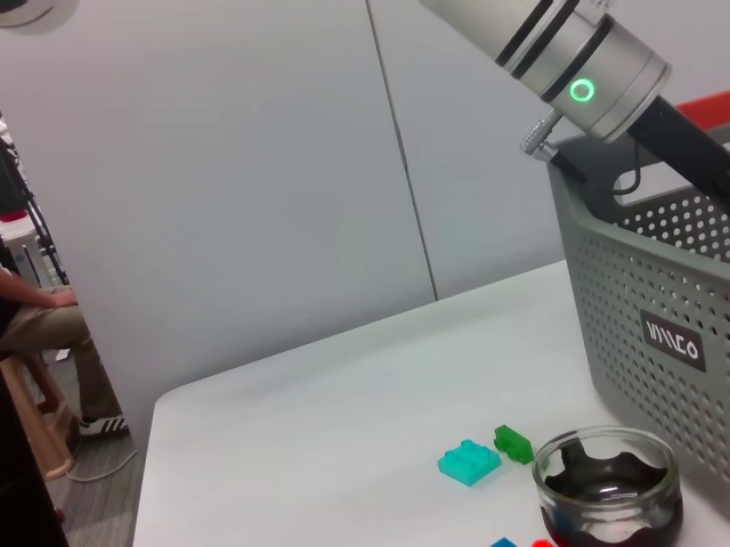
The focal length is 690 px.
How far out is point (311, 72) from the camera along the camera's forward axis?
78.8 cm

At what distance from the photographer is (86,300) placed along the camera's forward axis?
80.5 centimetres

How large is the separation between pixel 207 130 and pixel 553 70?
477mm

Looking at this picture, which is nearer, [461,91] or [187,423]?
[187,423]

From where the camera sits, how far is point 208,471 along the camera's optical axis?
599 millimetres

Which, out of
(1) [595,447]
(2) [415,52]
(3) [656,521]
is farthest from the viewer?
(2) [415,52]

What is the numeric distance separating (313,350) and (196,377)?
15.4 cm

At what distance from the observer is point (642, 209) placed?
1.820 ft

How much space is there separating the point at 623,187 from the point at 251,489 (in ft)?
1.97

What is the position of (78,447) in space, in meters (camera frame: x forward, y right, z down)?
(2.720, -1.146, 0.668)

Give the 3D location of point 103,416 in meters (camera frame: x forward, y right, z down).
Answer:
(2.942, -1.135, 0.593)

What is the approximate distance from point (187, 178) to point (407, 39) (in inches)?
11.76

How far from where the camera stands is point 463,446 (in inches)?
20.18

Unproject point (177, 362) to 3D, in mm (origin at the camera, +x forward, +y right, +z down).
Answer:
(840, -236, 105)

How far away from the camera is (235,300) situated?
32.96 inches

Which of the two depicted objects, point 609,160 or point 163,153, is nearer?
point 609,160

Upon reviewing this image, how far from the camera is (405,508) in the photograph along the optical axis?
0.47 metres

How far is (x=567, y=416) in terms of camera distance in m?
0.53

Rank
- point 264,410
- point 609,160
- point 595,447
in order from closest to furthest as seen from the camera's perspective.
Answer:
point 595,447 → point 609,160 → point 264,410

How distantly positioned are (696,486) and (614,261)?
13.9 centimetres

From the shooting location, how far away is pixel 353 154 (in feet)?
2.70

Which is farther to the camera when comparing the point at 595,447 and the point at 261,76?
the point at 261,76

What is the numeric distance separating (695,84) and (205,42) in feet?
1.79
